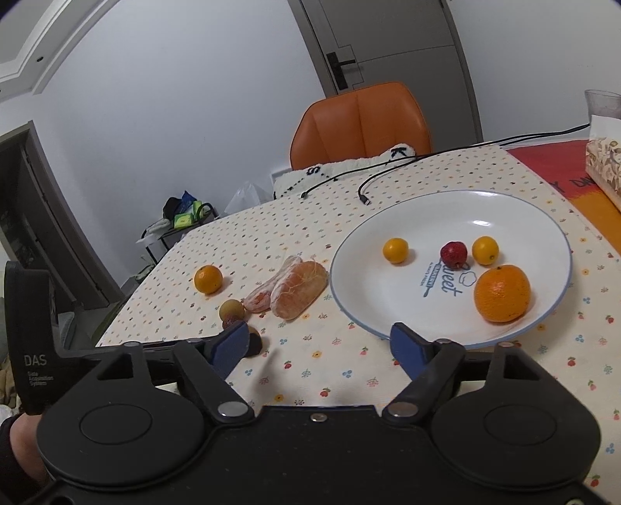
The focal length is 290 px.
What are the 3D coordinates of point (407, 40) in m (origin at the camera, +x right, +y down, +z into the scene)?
(0.502, -1.225, 1.259)

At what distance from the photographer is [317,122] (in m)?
0.907

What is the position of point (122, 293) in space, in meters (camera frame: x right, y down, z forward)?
(-1.941, 0.365, 2.366)

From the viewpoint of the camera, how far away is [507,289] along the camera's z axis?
16.2cm

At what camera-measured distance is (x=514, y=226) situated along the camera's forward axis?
23.1 cm

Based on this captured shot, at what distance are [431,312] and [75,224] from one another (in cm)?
294.9

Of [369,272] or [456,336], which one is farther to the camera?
[369,272]

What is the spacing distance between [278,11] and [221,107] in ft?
2.358

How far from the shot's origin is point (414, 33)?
48.21 inches

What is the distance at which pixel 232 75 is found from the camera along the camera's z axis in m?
1.475

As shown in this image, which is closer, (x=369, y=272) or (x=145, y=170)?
(x=369, y=272)

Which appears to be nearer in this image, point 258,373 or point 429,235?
point 258,373

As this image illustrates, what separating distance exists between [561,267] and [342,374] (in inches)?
7.24

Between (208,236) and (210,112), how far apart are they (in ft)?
4.736

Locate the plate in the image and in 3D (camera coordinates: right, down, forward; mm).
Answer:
(357, 272), at (35, 15, 263)

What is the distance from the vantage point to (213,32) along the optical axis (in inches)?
51.49

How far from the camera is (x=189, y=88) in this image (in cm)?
152.3

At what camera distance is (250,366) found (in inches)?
9.40
